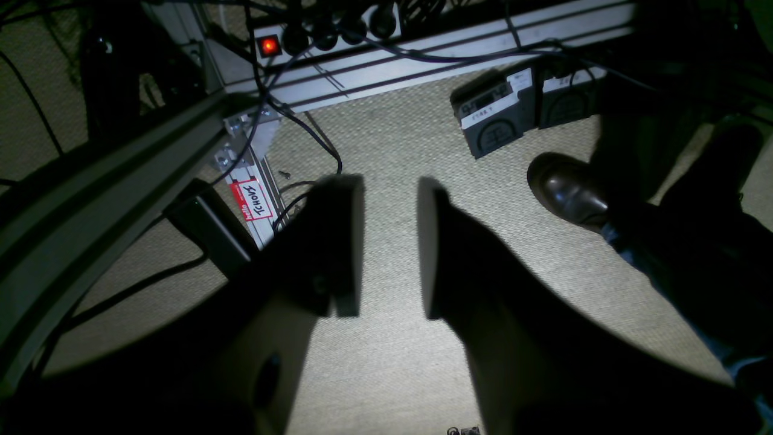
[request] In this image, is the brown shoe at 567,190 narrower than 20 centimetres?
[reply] yes
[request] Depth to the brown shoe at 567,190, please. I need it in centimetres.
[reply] 63.5
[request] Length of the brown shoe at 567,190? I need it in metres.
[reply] 0.166
